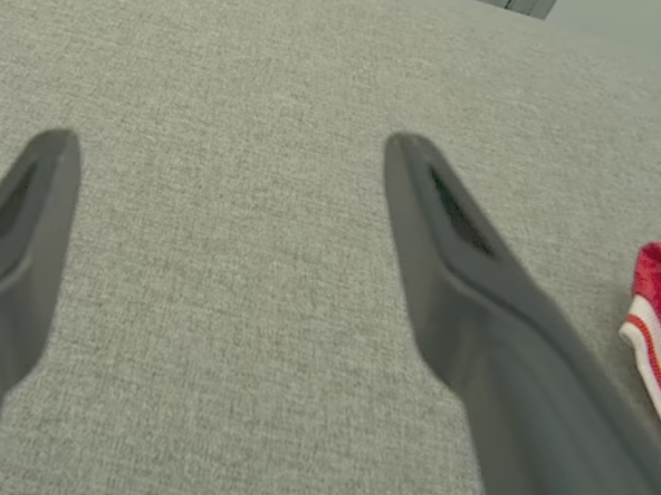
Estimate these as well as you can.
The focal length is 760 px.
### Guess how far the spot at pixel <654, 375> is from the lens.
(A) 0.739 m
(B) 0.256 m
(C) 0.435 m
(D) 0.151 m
B

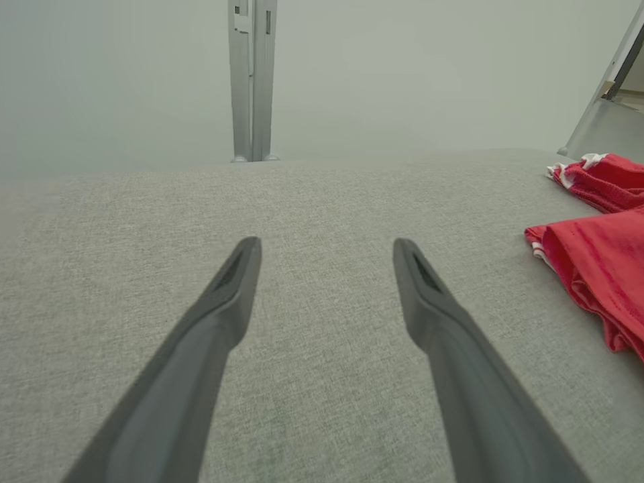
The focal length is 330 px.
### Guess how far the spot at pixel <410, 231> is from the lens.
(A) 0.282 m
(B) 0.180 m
A

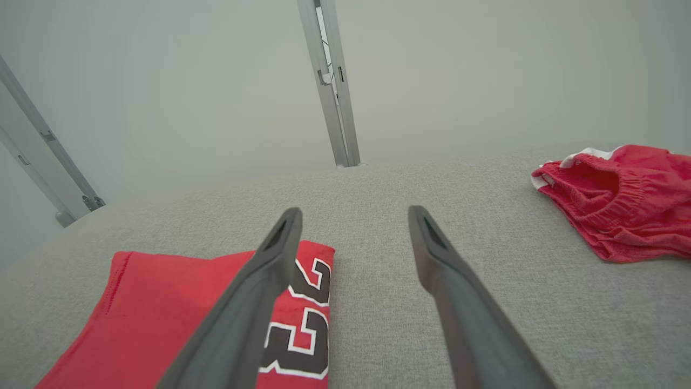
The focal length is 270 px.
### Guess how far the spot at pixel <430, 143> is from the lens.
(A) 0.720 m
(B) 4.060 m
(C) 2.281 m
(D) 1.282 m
A

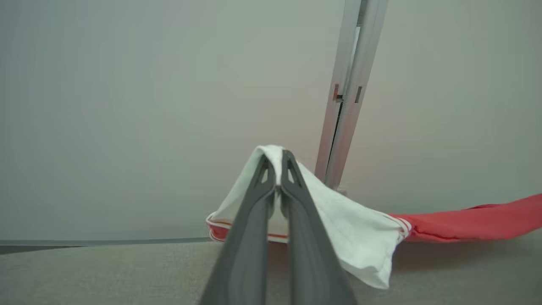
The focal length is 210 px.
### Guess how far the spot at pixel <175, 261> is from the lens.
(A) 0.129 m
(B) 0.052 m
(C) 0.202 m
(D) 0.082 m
C

